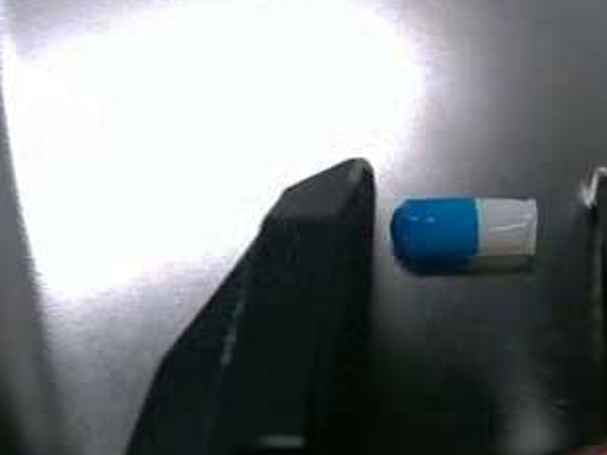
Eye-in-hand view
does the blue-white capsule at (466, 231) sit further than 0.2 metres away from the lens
no
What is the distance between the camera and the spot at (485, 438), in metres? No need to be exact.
0.10 metres
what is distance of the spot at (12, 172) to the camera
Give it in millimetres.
108 millimetres
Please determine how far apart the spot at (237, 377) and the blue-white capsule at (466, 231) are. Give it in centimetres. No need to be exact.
4 centimetres
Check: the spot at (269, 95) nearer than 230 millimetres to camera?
yes
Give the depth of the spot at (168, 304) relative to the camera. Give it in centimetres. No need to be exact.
10 centimetres
